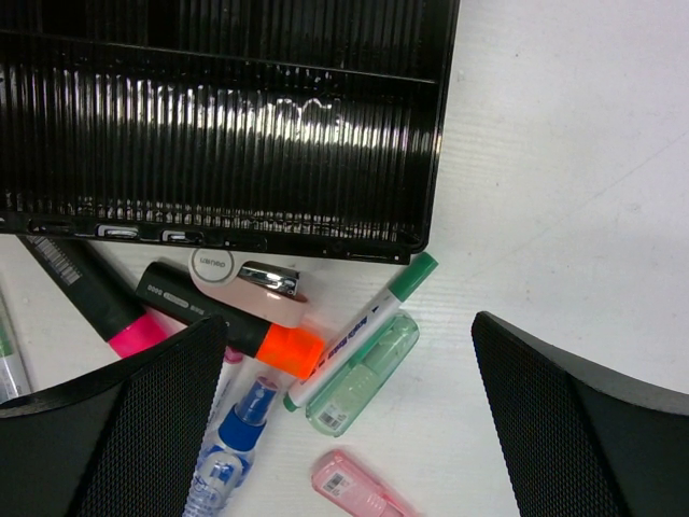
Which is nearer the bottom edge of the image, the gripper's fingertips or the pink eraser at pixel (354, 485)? the pink eraser at pixel (354, 485)
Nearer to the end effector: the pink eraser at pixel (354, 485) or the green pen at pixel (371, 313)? green pen
